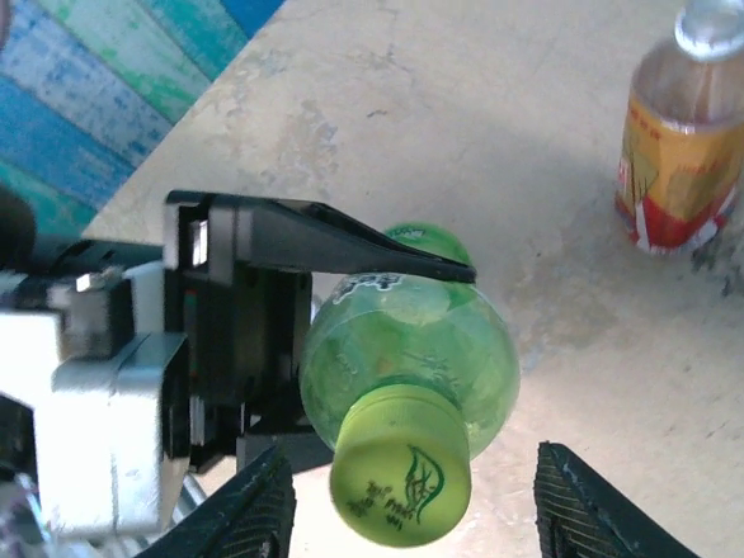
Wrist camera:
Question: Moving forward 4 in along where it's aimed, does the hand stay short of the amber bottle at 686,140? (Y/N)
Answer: Y.

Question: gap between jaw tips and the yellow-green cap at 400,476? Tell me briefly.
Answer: Looks like 0.2 in.

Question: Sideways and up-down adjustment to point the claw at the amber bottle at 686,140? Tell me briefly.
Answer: 5.3 in to the right and 1.2 in up, roughly.

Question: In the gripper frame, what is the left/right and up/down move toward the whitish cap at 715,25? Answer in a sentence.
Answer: The in-plane displacement from the gripper axis to the whitish cap at 715,25 amounts to 5.0 in to the right and 3.1 in up.

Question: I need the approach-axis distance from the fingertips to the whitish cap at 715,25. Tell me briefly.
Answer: 6.8 in forward.

